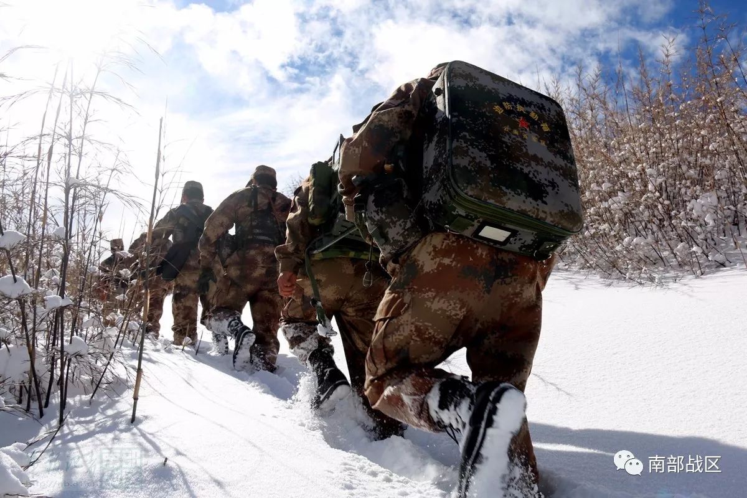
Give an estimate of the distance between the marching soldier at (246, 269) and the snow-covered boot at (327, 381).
The distance is about 1.78 metres.
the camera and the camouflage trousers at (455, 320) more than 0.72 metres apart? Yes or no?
Yes.
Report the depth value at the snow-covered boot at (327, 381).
2.39 metres from the camera.
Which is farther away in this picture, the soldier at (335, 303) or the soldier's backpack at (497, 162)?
Probably the soldier.
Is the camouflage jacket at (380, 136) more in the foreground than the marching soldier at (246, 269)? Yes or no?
Yes.
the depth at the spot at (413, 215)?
1.58 metres from the camera.
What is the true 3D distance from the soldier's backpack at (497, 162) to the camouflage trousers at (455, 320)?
0.45 metres
